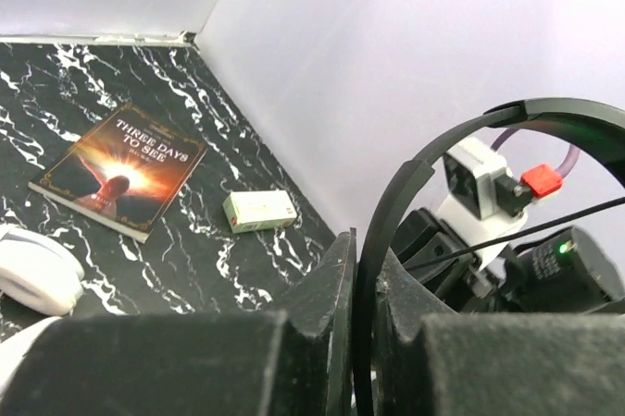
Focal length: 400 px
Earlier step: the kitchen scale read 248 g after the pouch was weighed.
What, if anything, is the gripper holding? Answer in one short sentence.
The gripper doesn't appear to be holding anything.

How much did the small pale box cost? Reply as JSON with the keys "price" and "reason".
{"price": null, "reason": "The price can't be told from the photo."}

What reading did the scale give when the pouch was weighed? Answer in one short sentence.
The scale read 248 g.

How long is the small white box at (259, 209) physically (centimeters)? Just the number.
11.7

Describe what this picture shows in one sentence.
A book titled "Three Days to See" and a small pale box lie on a black marble-patterned surface with white veins, with dark gripper parts in the foreground and robot hardware at the right.

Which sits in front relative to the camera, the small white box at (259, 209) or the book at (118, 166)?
book

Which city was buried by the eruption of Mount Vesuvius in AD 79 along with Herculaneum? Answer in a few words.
Pompeii

